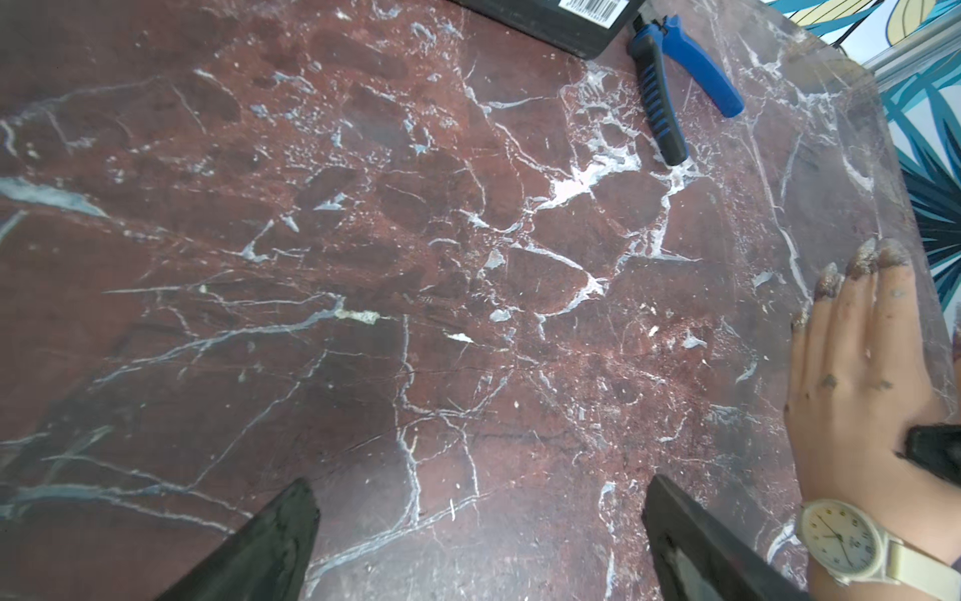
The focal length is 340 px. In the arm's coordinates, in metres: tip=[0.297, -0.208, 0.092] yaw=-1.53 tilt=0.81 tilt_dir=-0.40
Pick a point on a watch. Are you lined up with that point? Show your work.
Watch: pixel (842, 538)
Going straight down, the gripper lands at: (414, 448)
Offset right in the image: about 0.216 m
Offset up in the image: about -0.048 m
Image right, in the arm's axes = (cos(yaw), sin(yaw)) = (cos(-1.53), sin(-1.53)) = (0.041, -0.999)
Image up, in the arm's axes = (-sin(yaw), cos(yaw)) = (0.999, 0.041)
Move = offset right * image right + offset up * image up = 0.216 * (0.041, -0.999) + (-0.048) * (0.999, 0.041) = (-0.039, -0.218) m
Goal = tip + move = (0.297, -0.208) + (-0.039, -0.218) = (0.258, -0.426) m
Distance to move = sqrt((-0.039)^2 + (-0.218)^2) = 0.221 m
Lined up (within 0.02 m)? 0.221 >= 0.02, so no
